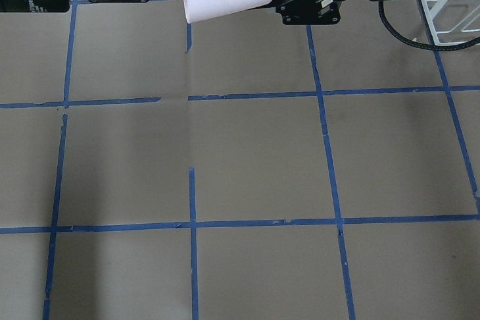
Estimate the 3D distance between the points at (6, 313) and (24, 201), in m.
0.182
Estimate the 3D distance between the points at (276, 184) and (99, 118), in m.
0.348
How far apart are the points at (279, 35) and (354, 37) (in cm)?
14.5
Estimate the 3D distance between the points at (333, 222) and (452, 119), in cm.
30.0
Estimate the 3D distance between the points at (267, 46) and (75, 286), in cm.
56.7
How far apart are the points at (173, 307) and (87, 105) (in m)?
0.400
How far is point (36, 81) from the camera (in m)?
0.917
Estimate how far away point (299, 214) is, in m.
0.784
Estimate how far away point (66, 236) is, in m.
0.790
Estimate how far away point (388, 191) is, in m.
0.792
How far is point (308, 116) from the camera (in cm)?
85.9
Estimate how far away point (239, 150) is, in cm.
83.5
